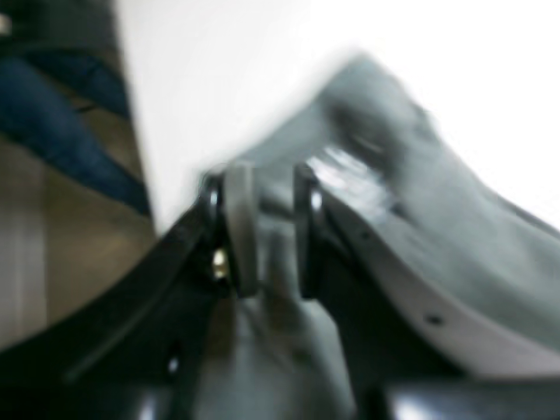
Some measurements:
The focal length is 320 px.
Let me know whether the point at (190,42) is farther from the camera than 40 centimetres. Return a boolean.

False

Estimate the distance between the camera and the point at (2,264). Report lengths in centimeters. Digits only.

115

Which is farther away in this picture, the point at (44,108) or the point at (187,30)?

point at (44,108)

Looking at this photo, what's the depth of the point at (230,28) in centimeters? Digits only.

24

